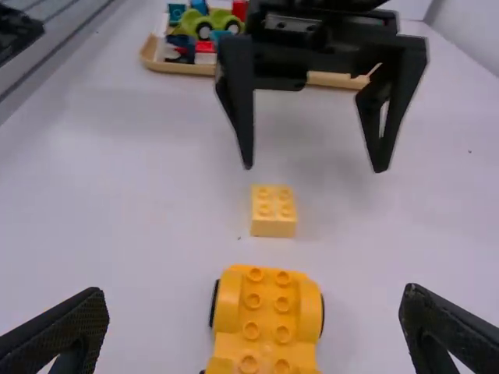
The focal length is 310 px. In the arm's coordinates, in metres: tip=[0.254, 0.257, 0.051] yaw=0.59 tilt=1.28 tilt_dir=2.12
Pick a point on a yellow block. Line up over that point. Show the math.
Yellow block: at (274, 218)
Where the gripper would land: (235, 372)
Offset right in the image ~ 0.024 m
Offset up in the image ~ 0.098 m
Image right, in the arm's axes = (cos(yaw), sin(yaw)) = (cos(0.59), sin(0.59)) = (0.831, 0.556)
Image up, in the arm's axes = (-sin(yaw), cos(yaw)) = (-0.556, 0.831)
Move = offset right * image right + offset up * image up = 0.024 * (0.831, 0.556) + 0.098 * (-0.556, 0.831) = (-0.035, 0.095) m
Target = tip + move = (0.254, 0.257) + (-0.035, 0.095) = (0.219, 0.352) m
Distance to move = sqrt((-0.035)**2 + 0.095**2) = 0.101 m
Already lined up (within 0.02 m)? 0.101 >= 0.02, so no
